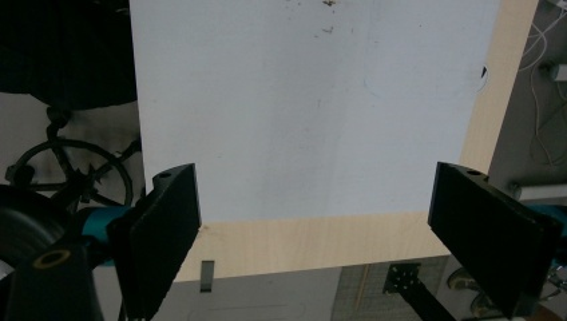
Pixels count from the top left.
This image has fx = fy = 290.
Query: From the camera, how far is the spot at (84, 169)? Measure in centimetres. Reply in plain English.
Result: The spot at (84, 169) lies at roughly 99.8 centimetres from the camera.
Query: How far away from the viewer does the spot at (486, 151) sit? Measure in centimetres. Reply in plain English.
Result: Relative to the camera, the spot at (486, 151) sits at a depth of 52.1 centimetres.
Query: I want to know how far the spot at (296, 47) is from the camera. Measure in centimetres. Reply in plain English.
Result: Measured from the camera, the spot at (296, 47) is 37.8 centimetres away.
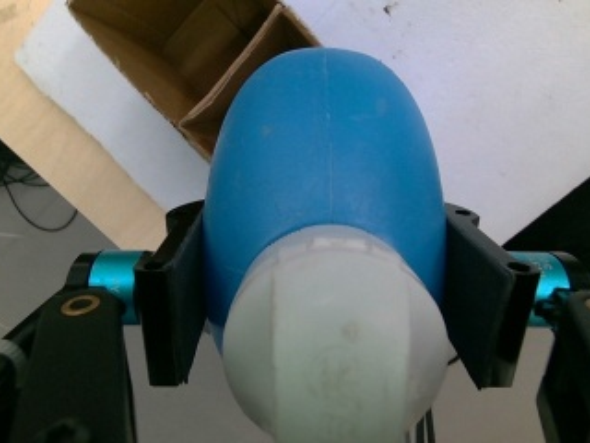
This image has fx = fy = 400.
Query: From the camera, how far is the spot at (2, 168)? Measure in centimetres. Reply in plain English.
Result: The spot at (2, 168) lies at roughly 111.3 centimetres from the camera.
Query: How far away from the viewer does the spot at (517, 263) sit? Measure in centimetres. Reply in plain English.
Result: Relative to the camera, the spot at (517, 263) sits at a depth of 8.0 centimetres.
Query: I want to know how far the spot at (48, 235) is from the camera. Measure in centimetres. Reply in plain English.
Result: Measured from the camera, the spot at (48, 235) is 117.7 centimetres away.
